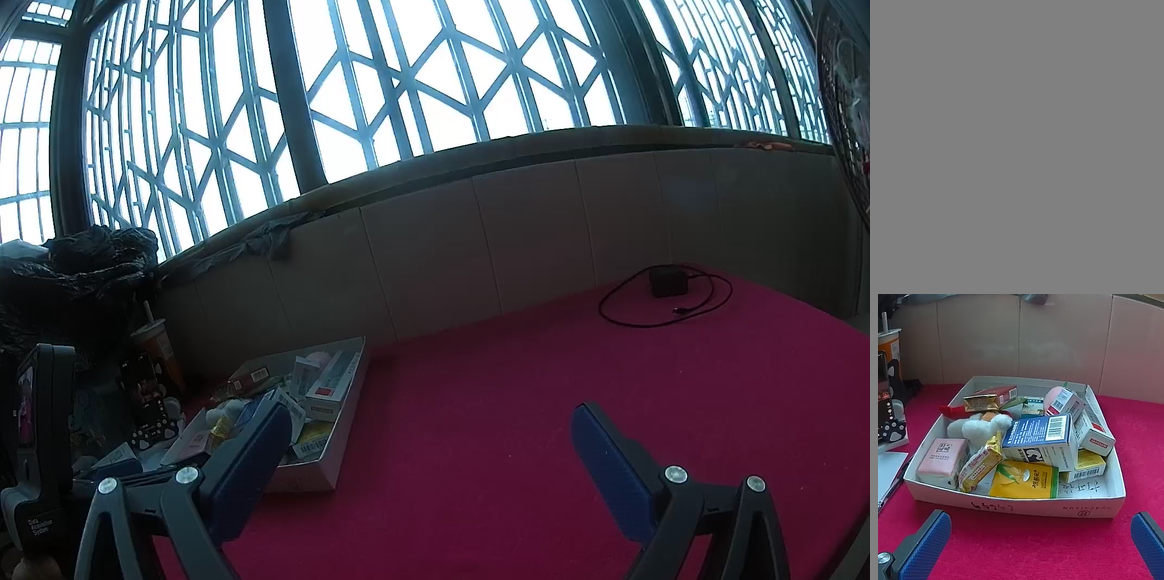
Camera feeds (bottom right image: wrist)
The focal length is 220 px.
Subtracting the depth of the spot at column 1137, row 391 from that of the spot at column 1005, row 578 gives -0.312 metres.
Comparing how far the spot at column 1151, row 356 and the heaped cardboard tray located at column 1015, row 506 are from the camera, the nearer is the heaped cardboard tray located at column 1015, row 506.
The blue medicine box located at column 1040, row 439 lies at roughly 0.239 metres from the camera.
